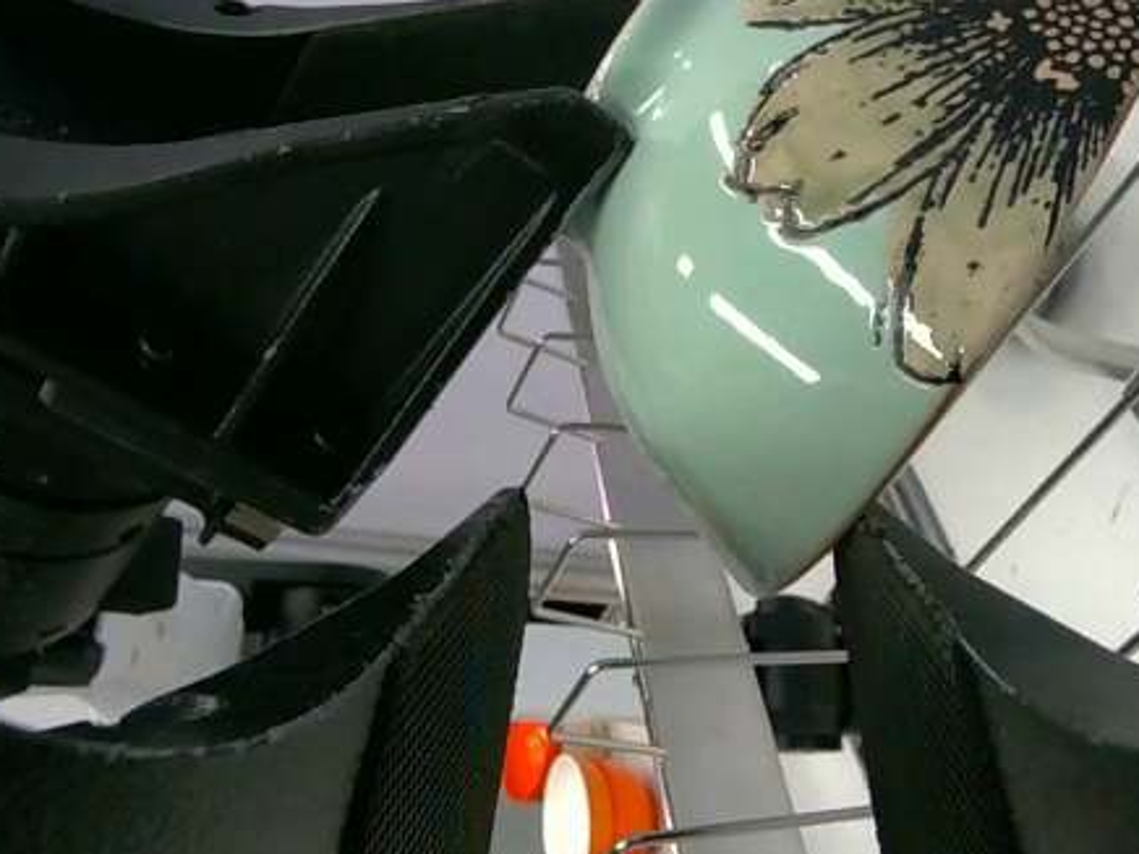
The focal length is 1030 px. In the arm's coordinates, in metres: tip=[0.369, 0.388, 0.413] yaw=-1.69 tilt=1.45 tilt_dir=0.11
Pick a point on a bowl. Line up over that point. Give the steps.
Bowl: pixel (727, 280)
Where the gripper would land: right of the image
Offset right in the image ≈ 0.039 m (measured in the arm's xy plane; from this camera angle, the point appears left of the landing spot)
Offset up in the image ≈ 0.008 m
Image right, in the arm's axes = (cos(yaw), sin(yaw)) = (cos(-1.69), sin(-1.69)) = (-0.119, -0.993)
Image up, in the arm's axes = (-sin(yaw), cos(yaw)) = (0.993, -0.119)
Move = offset right × image right + offset up × image up = 0.039 × (-0.119, -0.993) + 0.008 × (0.993, -0.119) = (0.003, -0.040) m
Target = tip + move = (0.369, 0.388) + (0.003, -0.040) = (0.372, 0.348) m
Length of the move = √(0.003² + (-0.040)²) = 0.040 m
Lined up already (within 0.02 m)? 0.040 ≥ 0.02, so no
